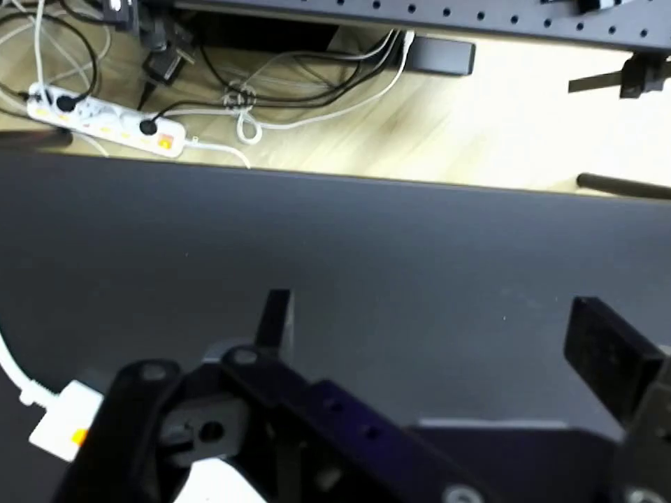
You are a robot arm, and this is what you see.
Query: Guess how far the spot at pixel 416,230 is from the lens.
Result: 48.2cm
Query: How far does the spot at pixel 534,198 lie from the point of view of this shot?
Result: 48.4cm
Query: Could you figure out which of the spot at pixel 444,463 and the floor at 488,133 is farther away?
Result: The floor at 488,133
